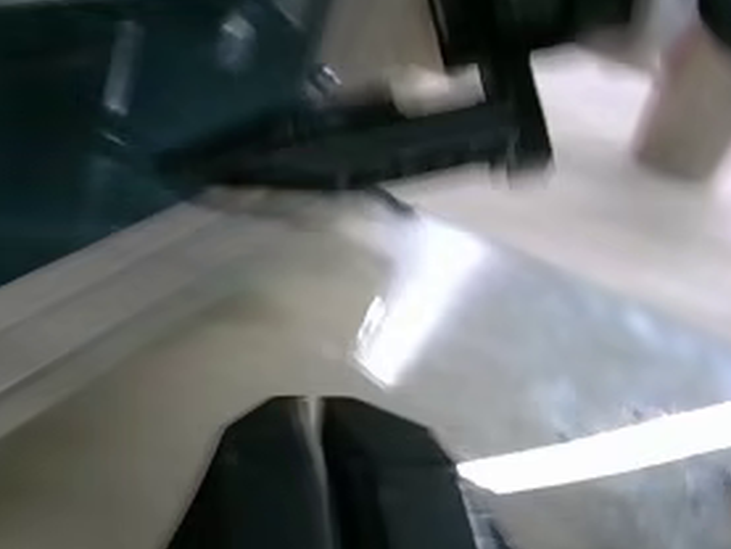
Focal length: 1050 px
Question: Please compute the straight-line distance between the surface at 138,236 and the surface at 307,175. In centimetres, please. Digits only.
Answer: 6.1

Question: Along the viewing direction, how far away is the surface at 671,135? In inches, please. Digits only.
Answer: 22.4

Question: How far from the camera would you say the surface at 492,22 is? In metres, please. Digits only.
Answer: 0.224

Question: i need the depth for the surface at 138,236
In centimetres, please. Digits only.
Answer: 25.0

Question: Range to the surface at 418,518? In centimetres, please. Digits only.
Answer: 6.9

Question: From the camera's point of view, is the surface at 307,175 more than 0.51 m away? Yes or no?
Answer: No.

